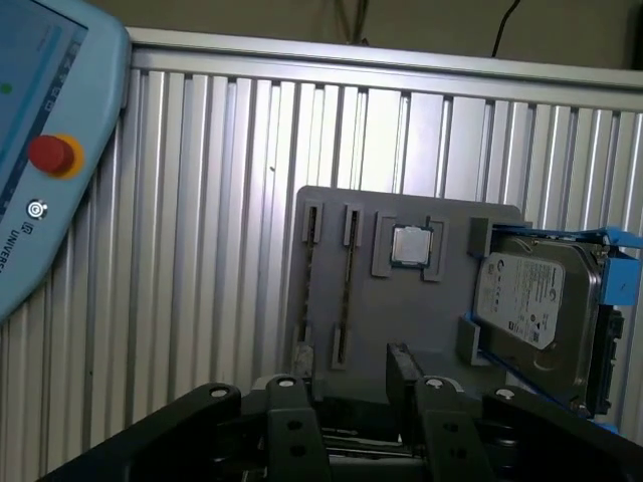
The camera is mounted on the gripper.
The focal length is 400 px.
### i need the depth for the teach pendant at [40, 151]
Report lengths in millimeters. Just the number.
308

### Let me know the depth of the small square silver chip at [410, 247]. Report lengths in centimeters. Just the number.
34.9

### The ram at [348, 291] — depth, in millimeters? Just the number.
358

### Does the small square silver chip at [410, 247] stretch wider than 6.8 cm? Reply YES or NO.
NO.

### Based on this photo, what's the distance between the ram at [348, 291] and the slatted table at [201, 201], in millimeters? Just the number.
158

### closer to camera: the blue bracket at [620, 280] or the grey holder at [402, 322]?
blue bracket

